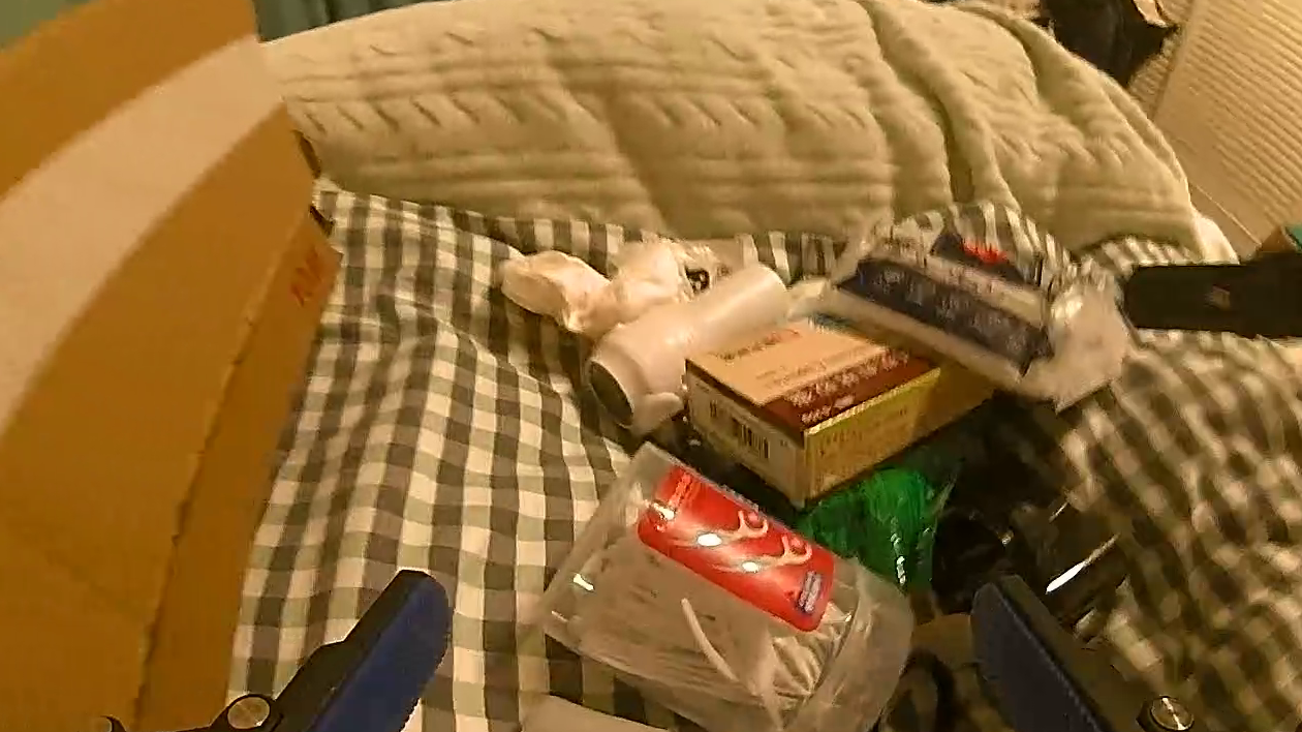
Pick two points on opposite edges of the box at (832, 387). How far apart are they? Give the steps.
True size ≈ 5.1 cm
Edges: (799, 323), (874, 465)
Apparent size = √((874 − 799)² + (465 − 323)²) = 161 px
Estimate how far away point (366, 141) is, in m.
0.28
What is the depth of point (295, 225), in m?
0.20
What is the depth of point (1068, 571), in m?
0.18
